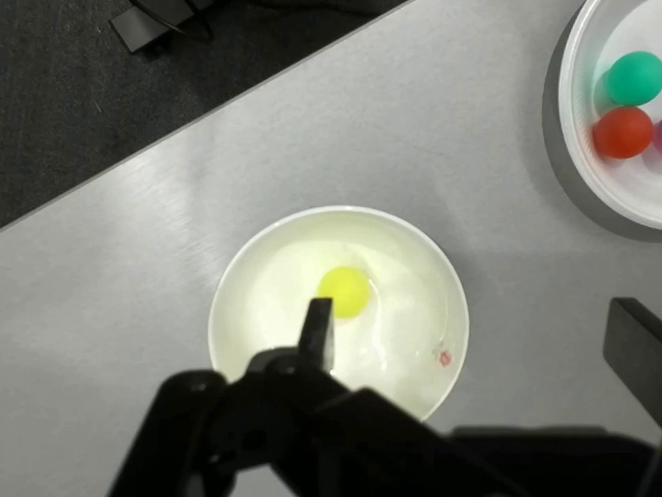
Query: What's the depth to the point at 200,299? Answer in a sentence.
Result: The camera sees the point at 200,299 at a depth of 415 millimeters.
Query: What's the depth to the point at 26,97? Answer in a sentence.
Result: The camera sees the point at 26,97 at a depth of 1123 millimeters.
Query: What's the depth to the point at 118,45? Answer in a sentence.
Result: The camera sees the point at 118,45 at a depth of 1101 millimeters.
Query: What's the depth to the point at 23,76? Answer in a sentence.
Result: The camera sees the point at 23,76 at a depth of 1114 millimeters.
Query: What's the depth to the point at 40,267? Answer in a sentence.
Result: The camera sees the point at 40,267 at a depth of 407 millimeters.
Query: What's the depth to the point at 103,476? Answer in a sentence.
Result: The camera sees the point at 103,476 at a depth of 446 millimeters.
